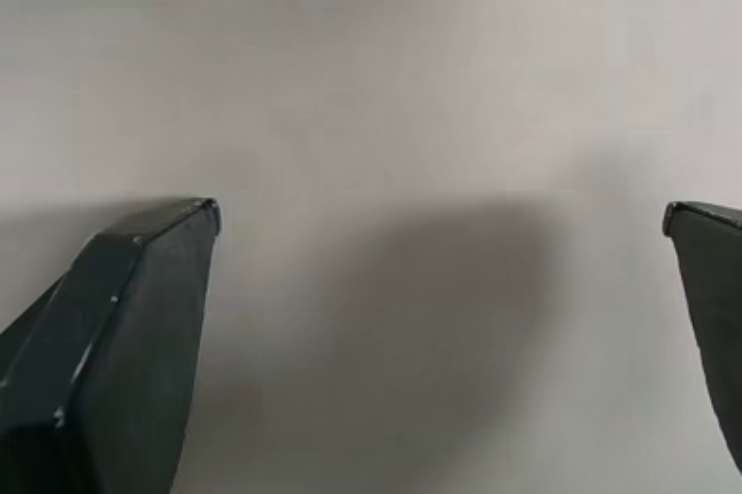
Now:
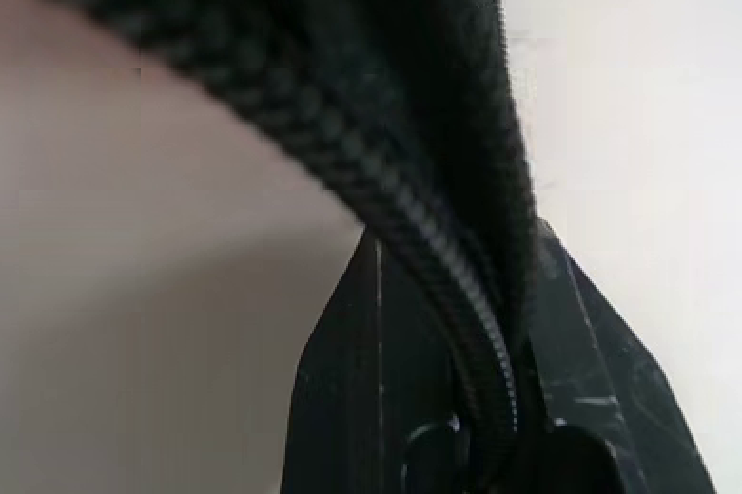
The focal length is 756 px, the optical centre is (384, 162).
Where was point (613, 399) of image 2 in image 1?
on the gripper
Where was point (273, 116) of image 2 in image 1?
on the gripper
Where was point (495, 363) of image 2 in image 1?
on the gripper
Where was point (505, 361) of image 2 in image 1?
on the gripper
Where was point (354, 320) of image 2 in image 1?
on the gripper
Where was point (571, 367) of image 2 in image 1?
on the gripper
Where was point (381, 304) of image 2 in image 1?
on the gripper
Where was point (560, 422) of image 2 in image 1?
on the gripper
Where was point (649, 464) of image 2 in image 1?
on the gripper
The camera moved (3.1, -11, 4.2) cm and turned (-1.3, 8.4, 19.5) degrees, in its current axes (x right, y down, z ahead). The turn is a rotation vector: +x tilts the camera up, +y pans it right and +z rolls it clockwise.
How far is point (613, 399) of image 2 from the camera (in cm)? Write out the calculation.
Same point in image 1: it moves with the camera, so can't triangulate
Depth ~ 6.1 cm
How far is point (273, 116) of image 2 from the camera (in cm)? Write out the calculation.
Same point in image 1: it moves with the camera, so can't triangulate
Depth ~ 4.9 cm
